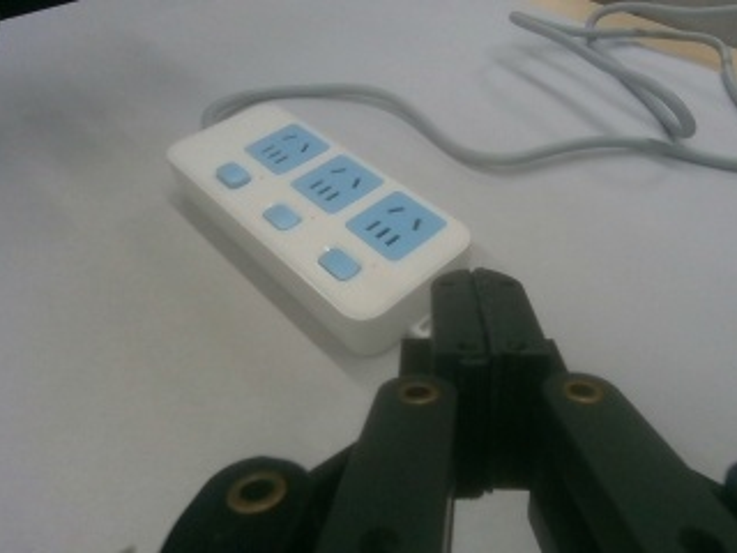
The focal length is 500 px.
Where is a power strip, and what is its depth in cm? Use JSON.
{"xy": [342, 233], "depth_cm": 22.4}
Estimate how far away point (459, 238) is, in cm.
22.2
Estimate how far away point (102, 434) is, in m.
0.195
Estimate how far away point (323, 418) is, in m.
0.199
